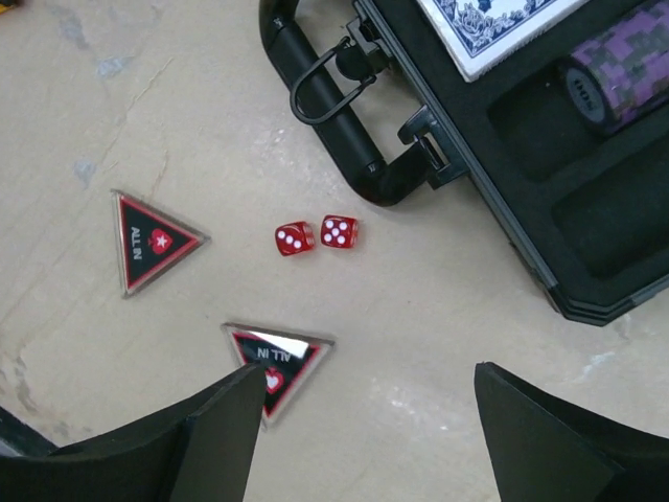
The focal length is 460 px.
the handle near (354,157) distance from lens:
243 millimeters
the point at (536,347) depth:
243 millimeters
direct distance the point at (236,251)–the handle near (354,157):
98 millimeters
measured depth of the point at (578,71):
178 millimeters
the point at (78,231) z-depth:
318 millimeters
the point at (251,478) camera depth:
294 millimeters
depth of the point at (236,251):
288 millimeters
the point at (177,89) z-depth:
294 millimeters
